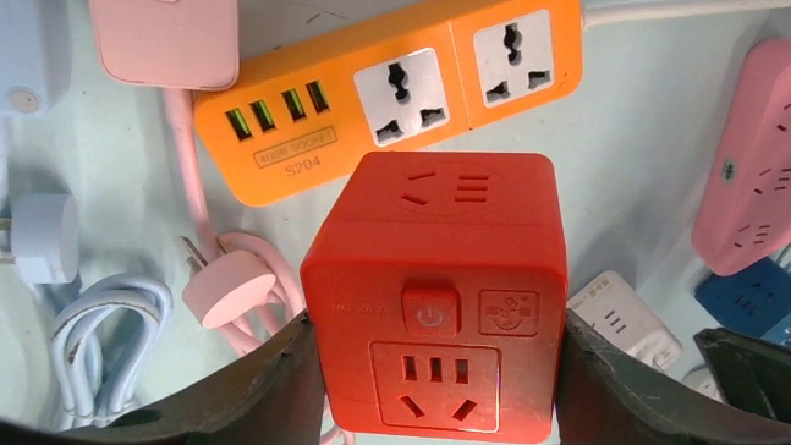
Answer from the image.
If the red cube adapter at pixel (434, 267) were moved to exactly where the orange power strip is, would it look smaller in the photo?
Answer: yes
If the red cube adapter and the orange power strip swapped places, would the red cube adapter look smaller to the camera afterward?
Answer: yes
